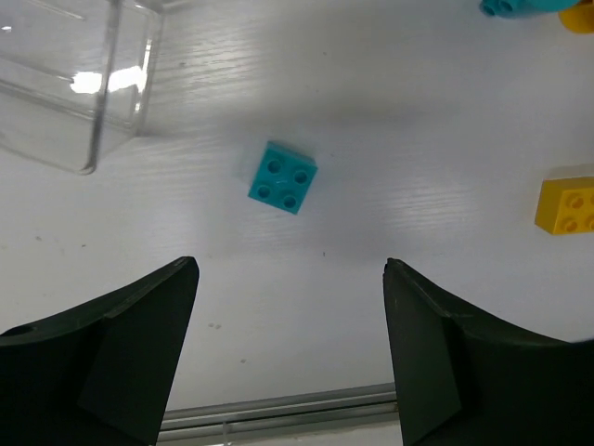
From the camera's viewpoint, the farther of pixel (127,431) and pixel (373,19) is pixel (373,19).
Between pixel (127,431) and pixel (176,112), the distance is 6.5 inches.
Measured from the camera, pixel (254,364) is 11.4 inches away.
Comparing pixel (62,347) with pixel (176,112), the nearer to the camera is pixel (62,347).
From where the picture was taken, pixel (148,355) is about 4.2 inches away.
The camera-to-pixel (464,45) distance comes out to 7.9 inches.
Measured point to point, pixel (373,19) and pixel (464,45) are 2.1 inches apart.
